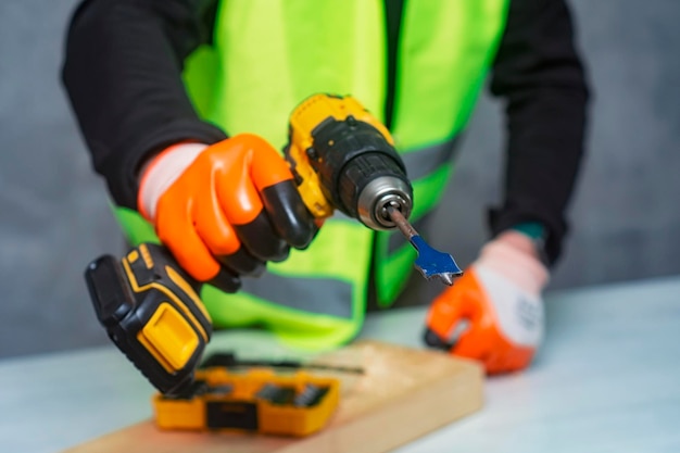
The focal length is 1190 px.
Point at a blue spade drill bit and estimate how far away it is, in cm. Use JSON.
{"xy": [426, 252], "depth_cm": 64.2}
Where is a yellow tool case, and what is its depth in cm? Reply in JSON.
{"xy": [251, 403], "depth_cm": 79.8}
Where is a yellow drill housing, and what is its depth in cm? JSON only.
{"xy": [305, 142], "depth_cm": 73.8}
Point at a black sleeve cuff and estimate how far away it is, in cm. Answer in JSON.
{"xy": [146, 150], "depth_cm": 80.0}
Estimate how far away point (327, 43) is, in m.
0.948
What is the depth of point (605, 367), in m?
0.970
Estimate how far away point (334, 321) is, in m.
1.020
